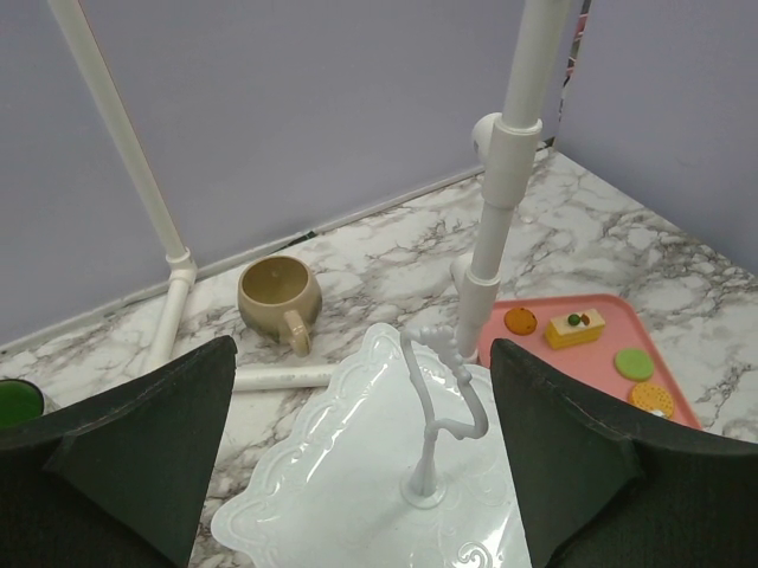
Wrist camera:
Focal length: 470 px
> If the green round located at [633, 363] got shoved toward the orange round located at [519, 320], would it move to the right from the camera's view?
no
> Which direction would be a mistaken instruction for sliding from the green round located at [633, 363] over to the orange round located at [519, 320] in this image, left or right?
right
